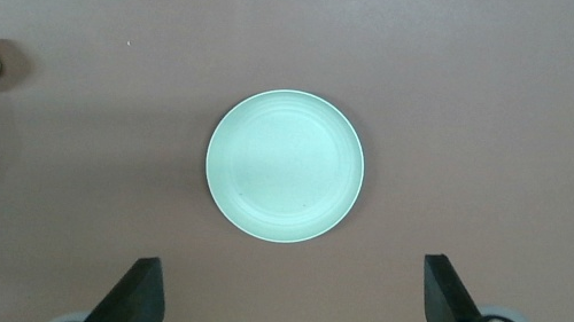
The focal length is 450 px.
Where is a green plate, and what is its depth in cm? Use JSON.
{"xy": [284, 164], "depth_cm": 64.7}
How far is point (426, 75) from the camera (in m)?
0.640
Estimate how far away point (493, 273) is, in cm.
68.5
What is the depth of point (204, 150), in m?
0.649
